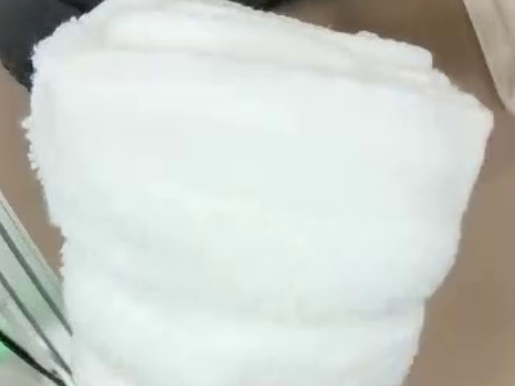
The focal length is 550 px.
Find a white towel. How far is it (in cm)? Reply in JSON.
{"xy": [238, 239], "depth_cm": 7.4}
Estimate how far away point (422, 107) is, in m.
0.073
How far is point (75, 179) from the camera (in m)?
0.078
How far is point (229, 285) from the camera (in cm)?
7.6
